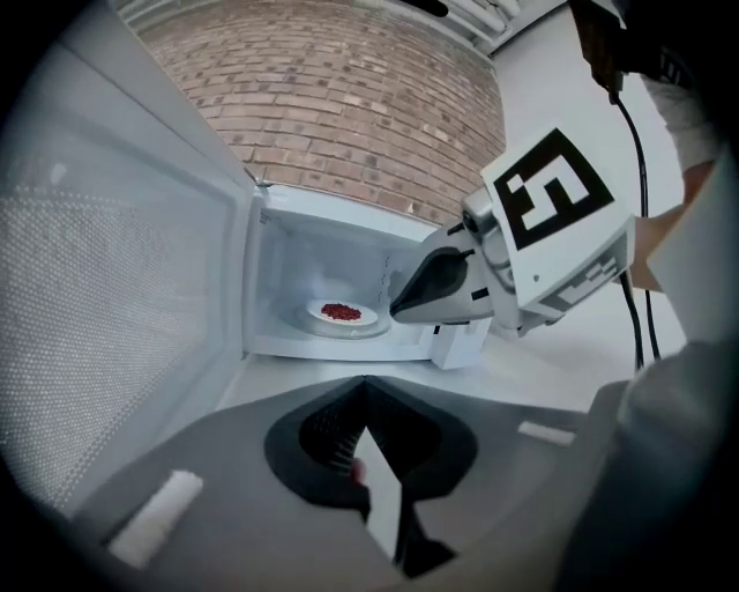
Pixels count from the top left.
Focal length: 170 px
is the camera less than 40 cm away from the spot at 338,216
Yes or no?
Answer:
Yes.
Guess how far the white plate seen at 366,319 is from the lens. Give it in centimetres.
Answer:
I'd say 36.1 cm.
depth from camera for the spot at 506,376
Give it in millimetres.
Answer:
It's about 310 mm away.
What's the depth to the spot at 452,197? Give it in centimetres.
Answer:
The spot at 452,197 sits about 60.2 cm away.
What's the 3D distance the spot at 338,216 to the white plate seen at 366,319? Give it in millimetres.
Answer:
The distance is about 216 mm.
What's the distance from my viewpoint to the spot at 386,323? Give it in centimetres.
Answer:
37.1 cm.
